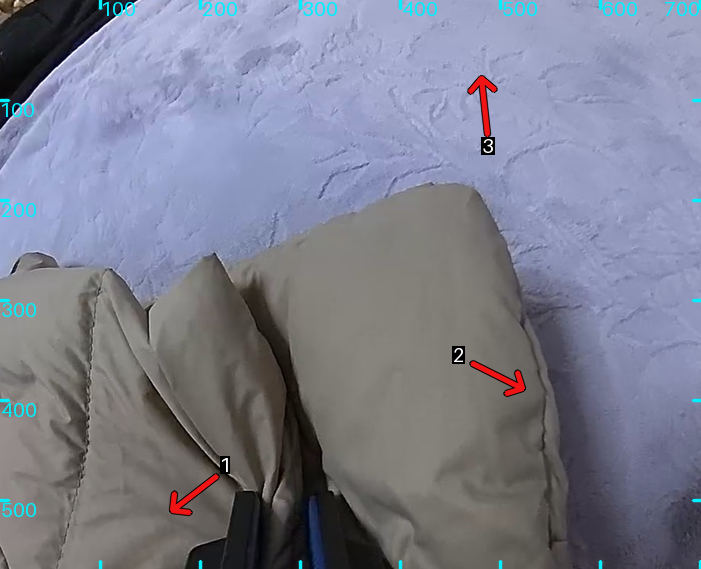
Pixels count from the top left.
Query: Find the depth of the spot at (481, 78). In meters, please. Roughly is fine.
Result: Approximately 0.21 metres.
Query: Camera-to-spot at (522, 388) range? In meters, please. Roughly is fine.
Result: Approximately 0.09 metres.
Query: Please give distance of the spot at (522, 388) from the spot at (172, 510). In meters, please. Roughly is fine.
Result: Roughly 0.09 metres in a straight line.
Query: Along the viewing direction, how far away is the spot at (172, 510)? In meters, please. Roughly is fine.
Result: About 0.11 metres.
